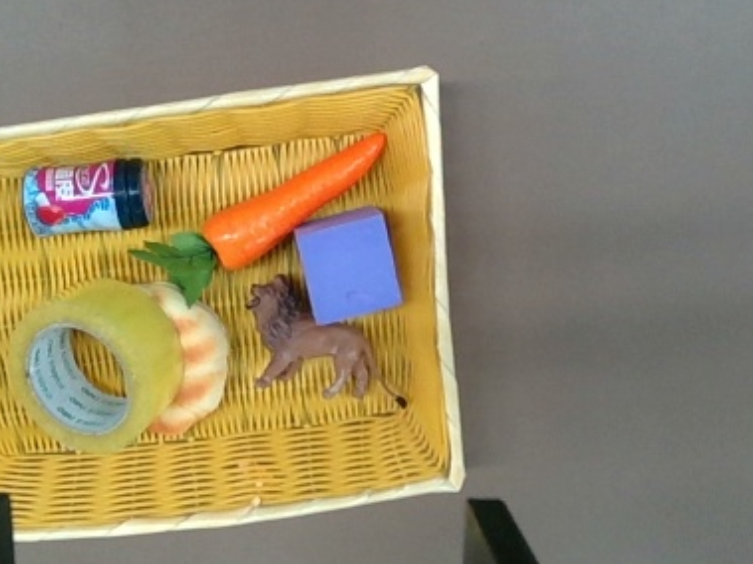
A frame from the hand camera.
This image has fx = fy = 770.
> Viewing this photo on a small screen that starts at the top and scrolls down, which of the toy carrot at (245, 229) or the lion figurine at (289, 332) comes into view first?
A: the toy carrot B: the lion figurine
A
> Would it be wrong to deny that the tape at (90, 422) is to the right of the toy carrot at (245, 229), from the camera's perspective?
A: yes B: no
B
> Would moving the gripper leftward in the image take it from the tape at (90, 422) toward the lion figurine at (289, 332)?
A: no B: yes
A
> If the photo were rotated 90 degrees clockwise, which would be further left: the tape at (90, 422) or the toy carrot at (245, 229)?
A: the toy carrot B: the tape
B
